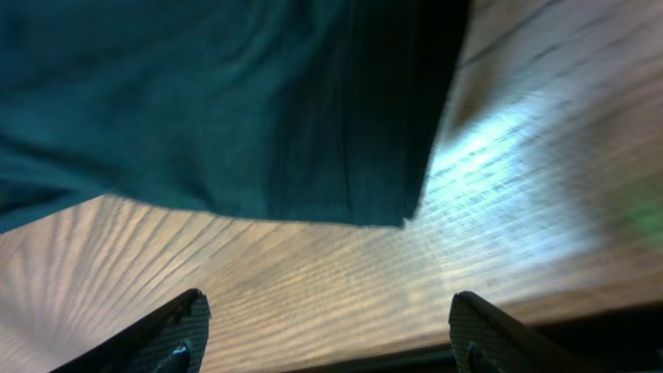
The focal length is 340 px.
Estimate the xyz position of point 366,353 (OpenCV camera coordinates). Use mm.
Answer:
(24, 109, 216)

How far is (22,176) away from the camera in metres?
0.188

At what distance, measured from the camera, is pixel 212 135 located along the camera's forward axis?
0.449 feet

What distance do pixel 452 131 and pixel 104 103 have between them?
0.465ft

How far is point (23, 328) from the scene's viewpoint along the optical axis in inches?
14.19

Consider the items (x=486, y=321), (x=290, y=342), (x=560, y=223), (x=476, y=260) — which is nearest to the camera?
(x=486, y=321)

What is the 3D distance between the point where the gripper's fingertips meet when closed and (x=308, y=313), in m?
0.117

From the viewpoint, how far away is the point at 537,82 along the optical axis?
9.8 centimetres

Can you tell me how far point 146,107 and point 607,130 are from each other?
16.5 cm

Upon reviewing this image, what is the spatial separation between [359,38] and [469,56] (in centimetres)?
3.3

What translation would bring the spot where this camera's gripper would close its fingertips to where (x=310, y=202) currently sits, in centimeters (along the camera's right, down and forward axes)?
(-0.8, -2.7, 4.8)

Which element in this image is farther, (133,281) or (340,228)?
(133,281)

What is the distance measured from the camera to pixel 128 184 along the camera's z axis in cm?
17.1

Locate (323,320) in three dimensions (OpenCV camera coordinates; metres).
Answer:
(-0.003, 0.083, 0.204)

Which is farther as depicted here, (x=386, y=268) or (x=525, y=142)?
(x=386, y=268)

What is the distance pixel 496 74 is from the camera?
0.325ft

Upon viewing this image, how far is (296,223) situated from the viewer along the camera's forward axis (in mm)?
158

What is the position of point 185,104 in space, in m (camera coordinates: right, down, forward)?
(-0.056, -0.032, 0.131)

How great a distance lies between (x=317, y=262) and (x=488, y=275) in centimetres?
8.0

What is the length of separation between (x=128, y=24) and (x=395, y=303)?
170mm

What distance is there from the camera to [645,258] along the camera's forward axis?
124 millimetres

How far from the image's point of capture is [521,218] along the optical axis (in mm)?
127

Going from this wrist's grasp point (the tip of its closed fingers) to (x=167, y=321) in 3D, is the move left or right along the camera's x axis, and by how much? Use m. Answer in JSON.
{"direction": "left", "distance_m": 0.035}

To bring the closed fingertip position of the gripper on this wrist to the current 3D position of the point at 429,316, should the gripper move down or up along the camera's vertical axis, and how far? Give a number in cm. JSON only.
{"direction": "down", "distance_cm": 3.5}

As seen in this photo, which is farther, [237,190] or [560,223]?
[237,190]

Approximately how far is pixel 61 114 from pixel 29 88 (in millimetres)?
15

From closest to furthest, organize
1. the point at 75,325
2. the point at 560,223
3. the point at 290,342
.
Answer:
the point at 560,223 < the point at 290,342 < the point at 75,325
